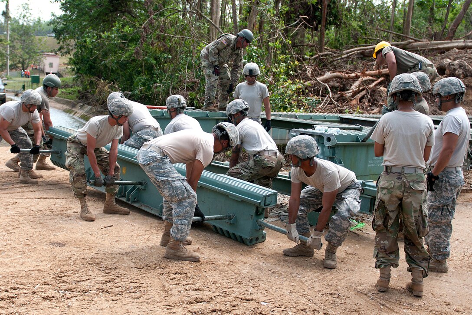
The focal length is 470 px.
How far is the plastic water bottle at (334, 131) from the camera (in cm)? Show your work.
Edges: (327, 131), (340, 131)
True size ≈ 18.0 cm
Size in pixels = 340 − 327 = 13 px
Distance = focal length × true size ÷ size in pixels = 470 × 18.0 ÷ 13 = 650.8 cm
